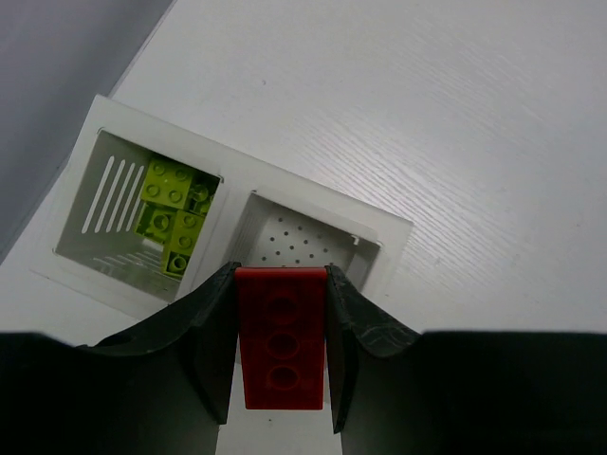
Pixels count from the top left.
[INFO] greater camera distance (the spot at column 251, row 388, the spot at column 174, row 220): the spot at column 174, row 220
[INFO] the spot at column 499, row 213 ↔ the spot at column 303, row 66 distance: 210 mm
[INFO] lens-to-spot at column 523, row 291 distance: 314 mm
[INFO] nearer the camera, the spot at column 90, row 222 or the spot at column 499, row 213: the spot at column 90, row 222
